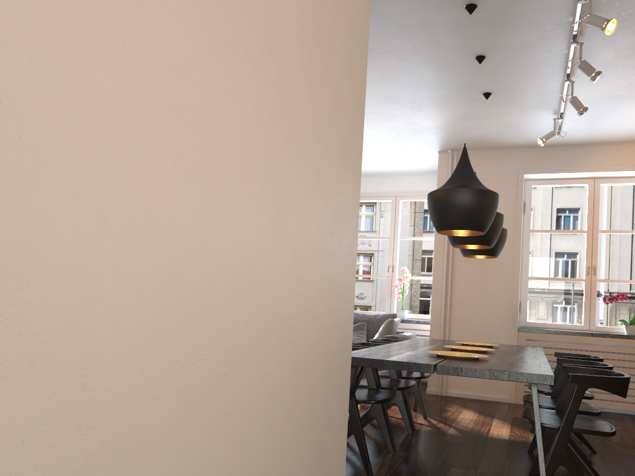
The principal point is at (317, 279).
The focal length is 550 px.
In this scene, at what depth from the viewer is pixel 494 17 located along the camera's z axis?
3.42 meters

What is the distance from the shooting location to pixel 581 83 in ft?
14.1

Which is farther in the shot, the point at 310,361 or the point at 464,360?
the point at 464,360

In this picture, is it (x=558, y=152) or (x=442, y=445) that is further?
(x=558, y=152)

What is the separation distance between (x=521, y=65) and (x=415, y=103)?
107cm

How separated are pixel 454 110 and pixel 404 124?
0.62 m

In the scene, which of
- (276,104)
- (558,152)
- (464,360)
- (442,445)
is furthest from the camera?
(558,152)

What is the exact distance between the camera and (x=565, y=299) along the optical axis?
2043 inches

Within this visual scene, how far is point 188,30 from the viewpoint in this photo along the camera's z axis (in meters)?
0.65

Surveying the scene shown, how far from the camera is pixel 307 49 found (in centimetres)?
99

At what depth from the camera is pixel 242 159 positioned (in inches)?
30.8

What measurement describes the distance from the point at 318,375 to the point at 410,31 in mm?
3209

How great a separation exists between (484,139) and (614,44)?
218cm

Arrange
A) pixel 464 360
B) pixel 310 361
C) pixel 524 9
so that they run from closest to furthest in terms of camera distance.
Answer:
pixel 310 361 < pixel 464 360 < pixel 524 9

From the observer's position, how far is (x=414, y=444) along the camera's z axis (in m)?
3.86

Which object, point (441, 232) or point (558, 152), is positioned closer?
point (441, 232)

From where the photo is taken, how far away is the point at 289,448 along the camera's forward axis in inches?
38.5

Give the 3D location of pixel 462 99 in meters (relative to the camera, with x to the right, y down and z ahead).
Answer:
(1.26, -1.56, 4.76)

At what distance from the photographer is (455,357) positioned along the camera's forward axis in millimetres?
3141

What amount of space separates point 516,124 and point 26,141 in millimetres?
5491

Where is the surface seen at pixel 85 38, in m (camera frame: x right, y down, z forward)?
(-0.21, -0.22, 0.50)

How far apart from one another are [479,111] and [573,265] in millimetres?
52135

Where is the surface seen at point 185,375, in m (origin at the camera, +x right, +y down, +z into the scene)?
(-0.16, 0.12, 0.67)
